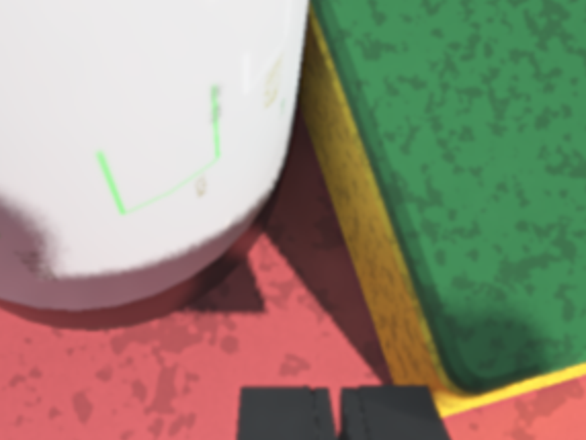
* **point 50,369 depth from viewpoint:** 5.0 inches
* **measured depth of the sponge near 584,9:** 4.2 inches
* **farther from camera (point 548,72 vs point 150,398):** point 150,398
* **point 384,328 camera depth:** 4.8 inches
* **straight-line distance point 50,369 to the sponge near 584,9:** 3.1 inches
* **point 146,308 depth from viewpoint:** 4.8 inches
* **point 576,76 depth (from camera):** 4.1 inches
* **depth at point 380,260:** 4.5 inches
